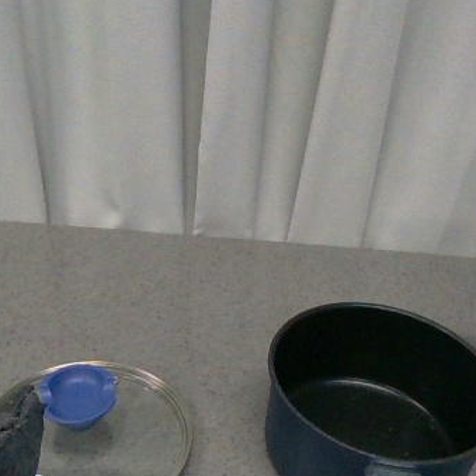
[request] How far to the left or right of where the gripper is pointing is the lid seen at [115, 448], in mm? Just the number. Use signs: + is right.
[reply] -90
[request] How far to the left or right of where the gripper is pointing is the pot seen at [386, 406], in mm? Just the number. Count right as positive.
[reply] 133
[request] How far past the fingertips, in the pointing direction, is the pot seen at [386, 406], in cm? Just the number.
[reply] 29.2
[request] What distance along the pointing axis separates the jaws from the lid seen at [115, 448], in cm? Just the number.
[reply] 24.0
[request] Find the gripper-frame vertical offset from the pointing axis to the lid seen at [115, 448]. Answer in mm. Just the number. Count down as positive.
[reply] 245
